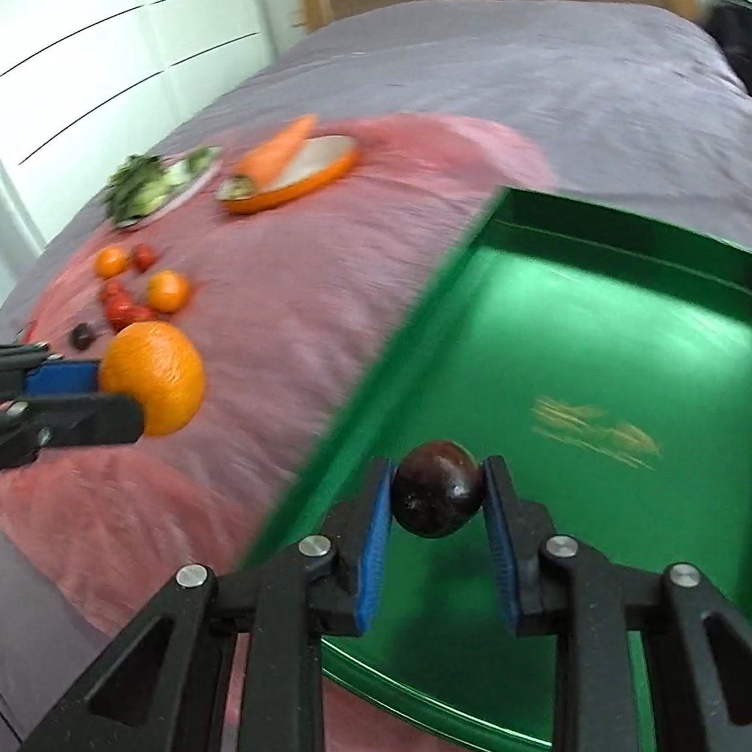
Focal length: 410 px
Measured across, the dark plum @ [437, 496] comes to 25 millimeters.
Seen from the camera, the dark plum @ [437, 496] lies at a depth of 103 millimeters.
Of the carrot @ [278, 163] and the green tray @ [684, 341], the one farther from the camera is the carrot.
